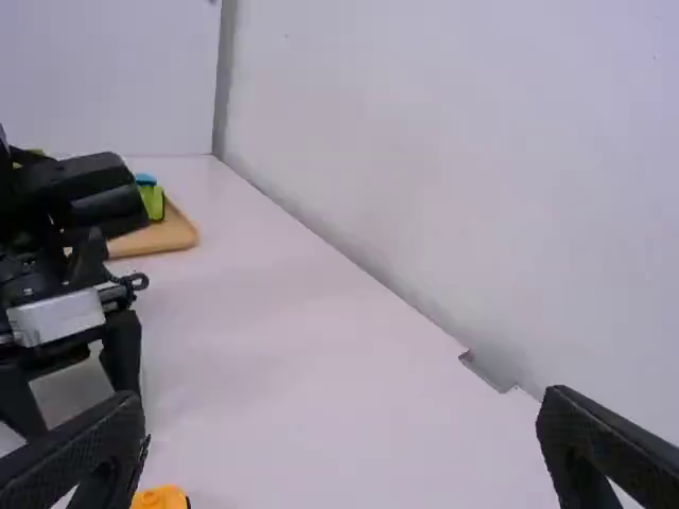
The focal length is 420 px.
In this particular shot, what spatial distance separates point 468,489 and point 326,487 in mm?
119

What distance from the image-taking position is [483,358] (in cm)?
50.2

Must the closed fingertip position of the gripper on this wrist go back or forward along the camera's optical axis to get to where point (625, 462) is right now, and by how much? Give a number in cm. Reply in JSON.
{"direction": "back", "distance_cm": 2.8}

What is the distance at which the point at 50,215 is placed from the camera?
1.043 ft

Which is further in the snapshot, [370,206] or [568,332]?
[370,206]

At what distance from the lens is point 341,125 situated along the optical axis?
0.647 m

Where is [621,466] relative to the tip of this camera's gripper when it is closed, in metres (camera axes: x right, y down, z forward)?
(0.045, -0.001, -0.027)

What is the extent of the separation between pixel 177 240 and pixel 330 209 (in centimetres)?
24.8

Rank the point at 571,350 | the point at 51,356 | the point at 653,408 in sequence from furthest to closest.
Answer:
the point at 571,350 → the point at 653,408 → the point at 51,356

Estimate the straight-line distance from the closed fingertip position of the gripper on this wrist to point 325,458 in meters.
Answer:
0.271

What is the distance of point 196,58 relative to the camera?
32.18 inches

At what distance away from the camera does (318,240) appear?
0.682 m

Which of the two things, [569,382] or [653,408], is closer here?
[653,408]

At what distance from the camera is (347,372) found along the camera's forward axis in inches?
16.81

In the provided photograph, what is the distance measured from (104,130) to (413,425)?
2.486 ft

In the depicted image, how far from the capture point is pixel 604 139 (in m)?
0.388

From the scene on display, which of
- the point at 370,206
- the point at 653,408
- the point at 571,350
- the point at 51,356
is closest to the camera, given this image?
the point at 51,356

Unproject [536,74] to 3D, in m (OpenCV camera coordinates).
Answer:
(0.201, -0.190, 0.423)

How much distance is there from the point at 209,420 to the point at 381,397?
0.532 feet

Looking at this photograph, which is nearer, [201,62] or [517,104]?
[517,104]

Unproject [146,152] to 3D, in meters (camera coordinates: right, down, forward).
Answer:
(-0.397, -0.220, 0.847)

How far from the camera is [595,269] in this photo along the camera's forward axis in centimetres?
41.2

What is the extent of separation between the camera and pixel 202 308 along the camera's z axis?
1.532ft

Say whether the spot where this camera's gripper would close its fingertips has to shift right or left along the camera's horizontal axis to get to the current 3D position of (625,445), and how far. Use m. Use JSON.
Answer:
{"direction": "right", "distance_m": 0.045}

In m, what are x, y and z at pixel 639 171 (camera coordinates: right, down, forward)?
(0.270, -0.080, 0.372)

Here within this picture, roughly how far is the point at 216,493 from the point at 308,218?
0.512 meters

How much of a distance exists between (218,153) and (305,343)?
645mm
